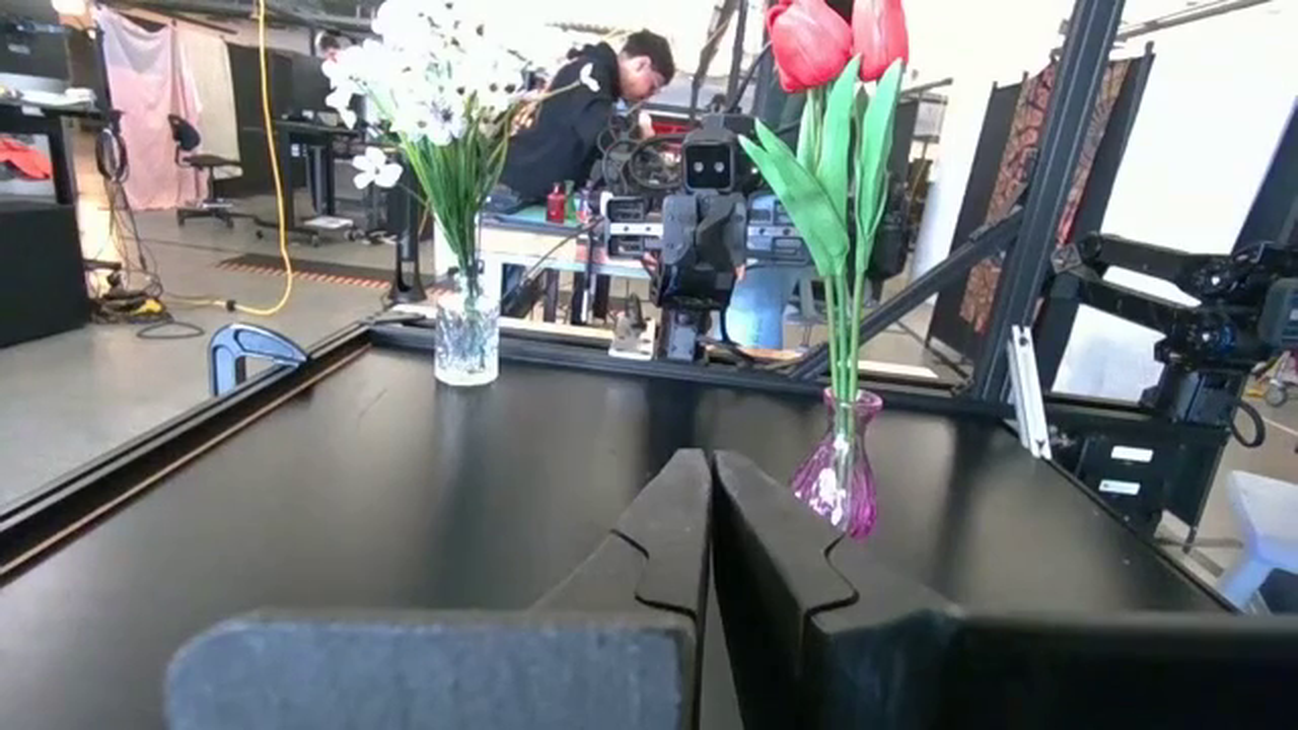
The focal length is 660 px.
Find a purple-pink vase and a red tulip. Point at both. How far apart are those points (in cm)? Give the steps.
Purple-pink vase: pixel (836, 475), depth ~ 42.6 cm
Red tulip: pixel (826, 47), depth ~ 32.9 cm
Offset across the image ~ 23.3 cm
Depth offset = 42.6 - 32.9 = 9.7 cm
Total distance = sqrt(offset across the image**2 + depth offset**2) = sqrt(23.3**2 + 9.7**2) = 25.2 cm
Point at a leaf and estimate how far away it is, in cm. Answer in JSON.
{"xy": [836, 132], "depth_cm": 34.8}
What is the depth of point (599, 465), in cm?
53.2
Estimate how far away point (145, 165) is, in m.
4.63
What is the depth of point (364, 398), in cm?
60.9
